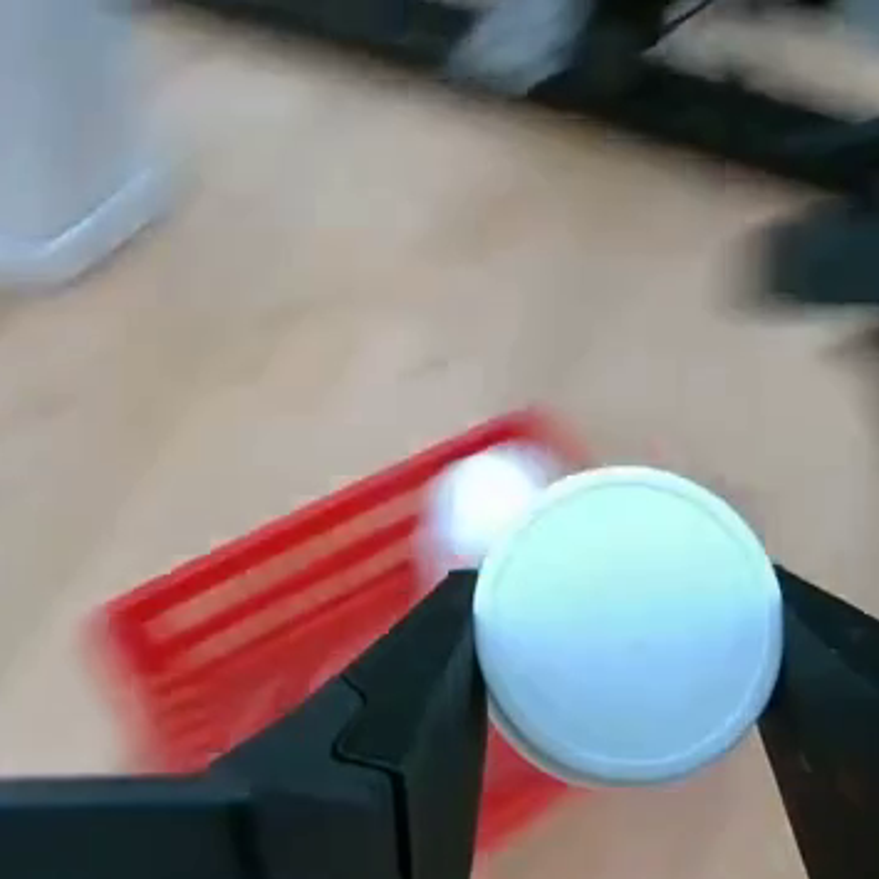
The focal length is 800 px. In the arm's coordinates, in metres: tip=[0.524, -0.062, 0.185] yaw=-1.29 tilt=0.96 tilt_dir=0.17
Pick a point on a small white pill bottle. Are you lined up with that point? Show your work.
Small white pill bottle: at (630, 617)
Where the gripper would land if lowered straight down: (608, 593)
Error right in the image ~ -0.001 m
Error up in the image ~ -0.011 m
Image right, in the arm's axes = (cos(yaw), sin(yaw)) = (cos(-1.29), sin(-1.29)) = (0.277, -0.961)
Image up, in the arm's axes = (-sin(yaw), cos(yaw)) = (0.961, 0.277)
Move = error right * image right + error up * image up = -0.001 * (0.277, -0.961) + (-0.011) * (0.961, 0.277) = (-0.011, -0.002) m
New position = tip + move = (0.524, -0.062) + (-0.011, -0.002) = (0.513, -0.064) m
Distance to move = sqrt((-0.011)**2 + (-0.002)**2) = 0.011 m
Lined up (within 0.02 m)? 0.011 < 0.02, so yes
